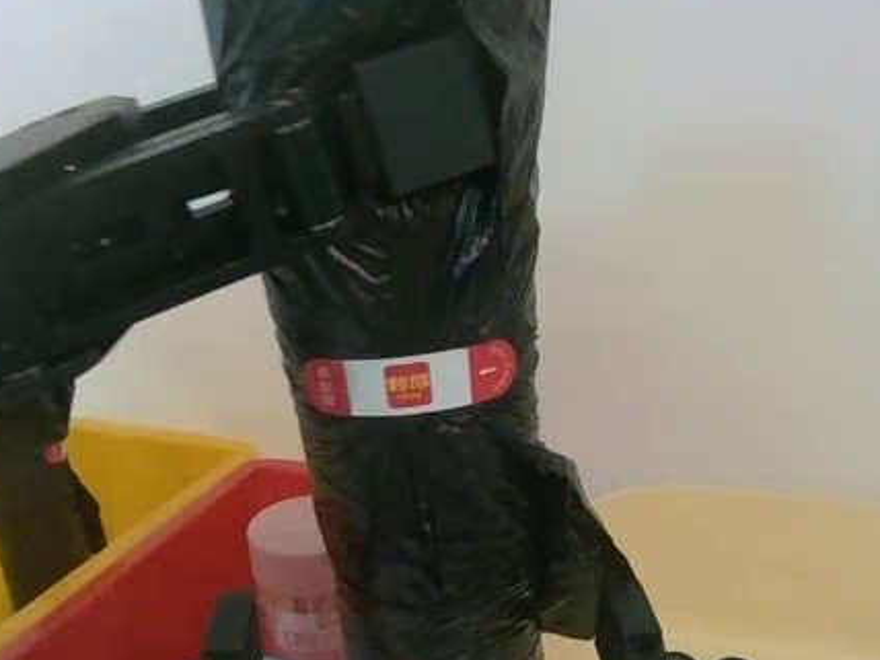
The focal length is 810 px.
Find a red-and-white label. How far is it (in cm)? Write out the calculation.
Position in the image: (408, 379)
Opposite edges: (307, 392), (516, 370)
Span in the image = sqrt((516 - 307)^2 + (392 - 370)^2) = 210 px
Physical span ≈ 3.6 cm
Distance = focal length * physical span / span in the image = 810 * 3.6 / 210 = 13.9 cm
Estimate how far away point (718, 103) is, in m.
0.358
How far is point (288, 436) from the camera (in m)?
0.525
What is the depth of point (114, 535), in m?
0.499
